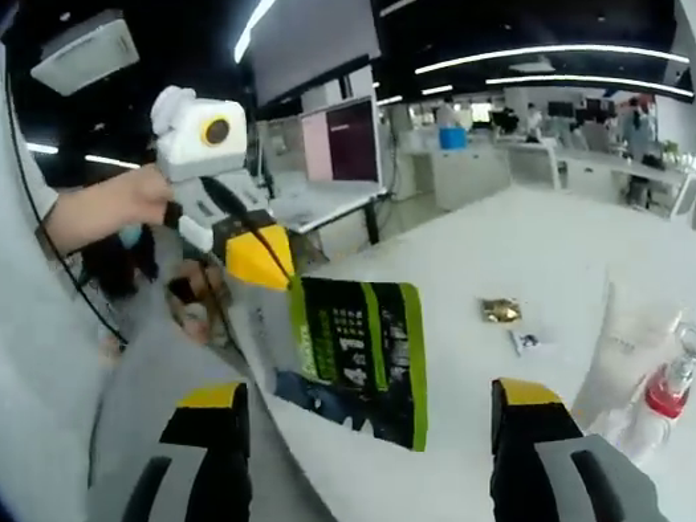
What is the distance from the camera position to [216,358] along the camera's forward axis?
336 mm

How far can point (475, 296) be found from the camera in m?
0.436

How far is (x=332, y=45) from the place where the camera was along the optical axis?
0.488 metres

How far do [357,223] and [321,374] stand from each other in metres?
1.884

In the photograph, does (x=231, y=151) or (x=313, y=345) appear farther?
(x=231, y=151)

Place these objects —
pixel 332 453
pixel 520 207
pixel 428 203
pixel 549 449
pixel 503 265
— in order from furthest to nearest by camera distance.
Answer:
pixel 428 203 > pixel 520 207 > pixel 503 265 > pixel 332 453 > pixel 549 449

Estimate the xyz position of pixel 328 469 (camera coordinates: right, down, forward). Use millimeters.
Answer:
(-24, 208, 223)

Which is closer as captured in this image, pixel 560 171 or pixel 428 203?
pixel 560 171

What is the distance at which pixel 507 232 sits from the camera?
63.7cm

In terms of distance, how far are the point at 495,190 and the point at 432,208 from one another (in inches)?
38.66

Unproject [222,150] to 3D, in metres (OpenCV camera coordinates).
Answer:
(-0.108, -0.093, 0.208)

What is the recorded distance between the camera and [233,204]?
208 mm

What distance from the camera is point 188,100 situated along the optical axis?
0.584 ft

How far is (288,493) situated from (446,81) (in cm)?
574.0

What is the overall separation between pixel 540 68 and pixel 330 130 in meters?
5.104

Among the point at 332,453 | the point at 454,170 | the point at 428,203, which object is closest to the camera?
the point at 332,453

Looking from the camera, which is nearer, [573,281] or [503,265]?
[573,281]

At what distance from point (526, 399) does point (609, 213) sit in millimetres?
978

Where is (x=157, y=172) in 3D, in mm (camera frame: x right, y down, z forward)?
(-179, -81, 208)

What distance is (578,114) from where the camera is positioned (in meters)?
3.040

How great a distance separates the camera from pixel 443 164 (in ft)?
8.977

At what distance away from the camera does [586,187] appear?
5.255ft

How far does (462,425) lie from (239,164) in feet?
1.112
